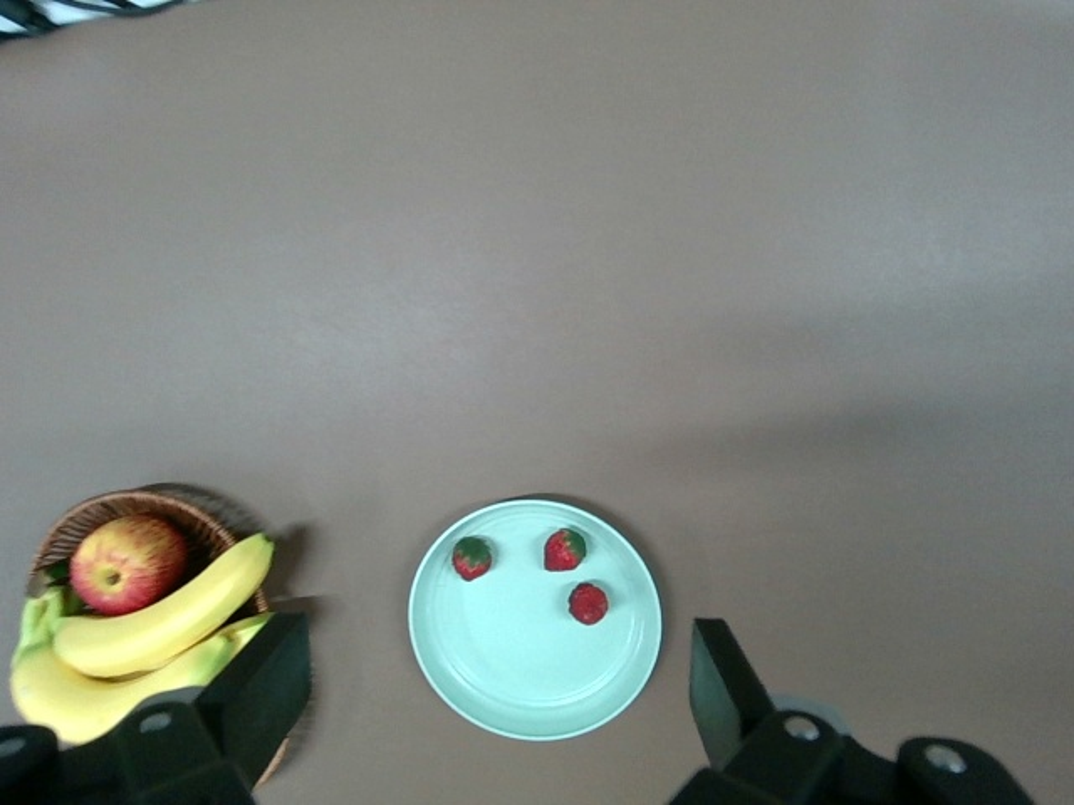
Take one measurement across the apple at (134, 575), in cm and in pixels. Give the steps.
Real size ≈ 7.0 cm
Edge pixels: (108, 522), (149, 604)
Size in the image = sqrt((149 - 108)^2 + (604 - 522)^2) = 92 px
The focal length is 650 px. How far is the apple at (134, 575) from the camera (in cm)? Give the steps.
Distance = focal length * real size / size in the image = 650 * 7.0 / 92 = 49.5 cm
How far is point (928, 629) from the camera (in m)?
0.51
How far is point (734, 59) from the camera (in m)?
0.47
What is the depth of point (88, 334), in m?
0.53
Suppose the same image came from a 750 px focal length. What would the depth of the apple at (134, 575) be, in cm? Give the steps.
Distance = focal length * real size / size in the image = 750 * 7.0 / 92 = 57.1 cm
